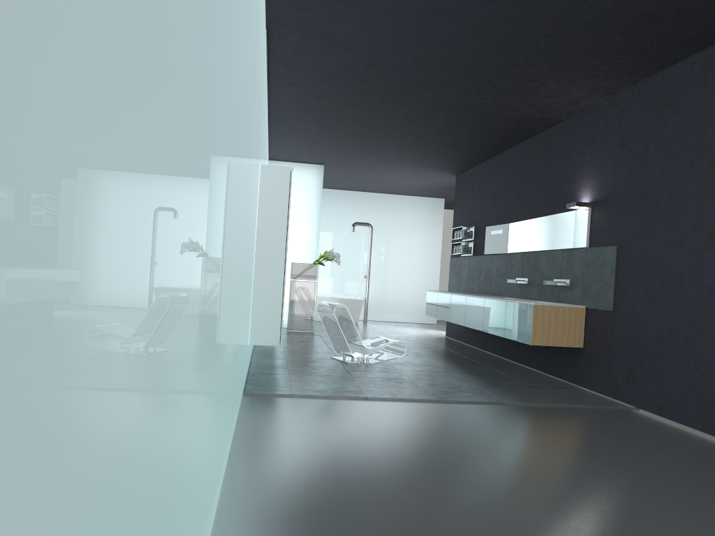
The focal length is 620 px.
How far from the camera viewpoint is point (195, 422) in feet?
6.39

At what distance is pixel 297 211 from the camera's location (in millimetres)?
14073

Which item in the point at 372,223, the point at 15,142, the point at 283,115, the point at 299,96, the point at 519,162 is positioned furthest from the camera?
the point at 372,223

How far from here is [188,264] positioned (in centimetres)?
155

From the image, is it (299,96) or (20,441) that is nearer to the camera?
(20,441)

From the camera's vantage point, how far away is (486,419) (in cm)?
600

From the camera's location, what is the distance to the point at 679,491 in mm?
4144

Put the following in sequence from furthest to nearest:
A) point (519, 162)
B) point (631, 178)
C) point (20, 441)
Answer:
point (519, 162) → point (631, 178) → point (20, 441)

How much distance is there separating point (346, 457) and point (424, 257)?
1428cm

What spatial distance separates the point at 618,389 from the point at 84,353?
24.9 ft

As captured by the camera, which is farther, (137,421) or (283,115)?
(283,115)

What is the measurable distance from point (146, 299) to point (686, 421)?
640cm

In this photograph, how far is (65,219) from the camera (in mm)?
615

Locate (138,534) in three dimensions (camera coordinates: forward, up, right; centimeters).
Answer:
(111, -45, -39)

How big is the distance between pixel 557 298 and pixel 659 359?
8.13ft

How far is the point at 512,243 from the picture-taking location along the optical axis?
10.8 m

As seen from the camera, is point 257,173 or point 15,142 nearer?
point 15,142

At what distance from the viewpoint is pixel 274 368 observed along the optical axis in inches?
320

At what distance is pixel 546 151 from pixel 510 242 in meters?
1.80

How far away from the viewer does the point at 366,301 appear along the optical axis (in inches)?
687

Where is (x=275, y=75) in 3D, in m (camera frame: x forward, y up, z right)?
(7.95, 2.64, -1.05)

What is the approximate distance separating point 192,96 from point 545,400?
6477 mm

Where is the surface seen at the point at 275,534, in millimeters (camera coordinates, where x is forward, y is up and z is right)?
(3053, -1251, -405)
